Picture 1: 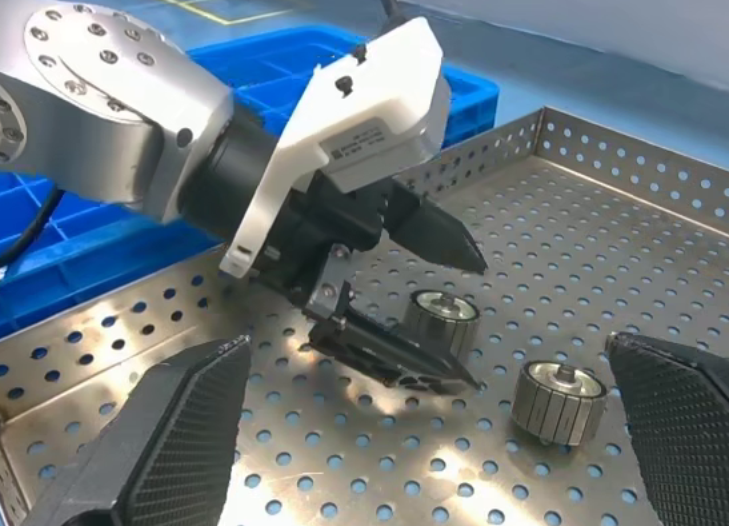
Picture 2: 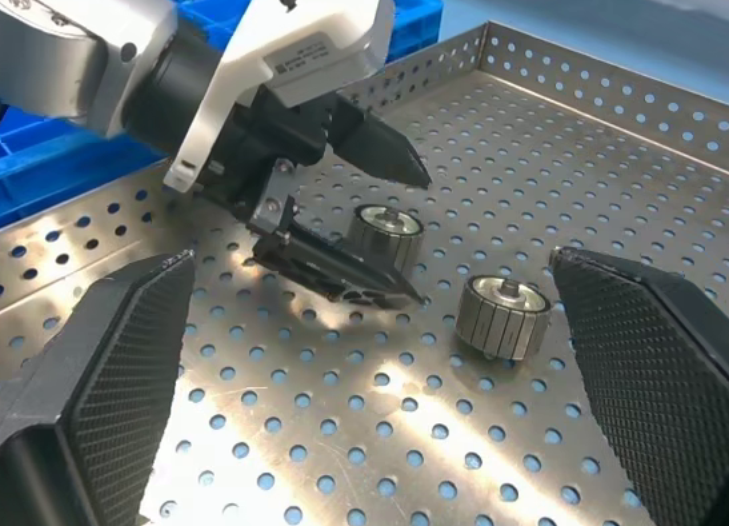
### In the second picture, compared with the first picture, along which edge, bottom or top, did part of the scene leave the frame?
Top.

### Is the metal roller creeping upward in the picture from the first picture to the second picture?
Yes.

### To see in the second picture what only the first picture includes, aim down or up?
Up.

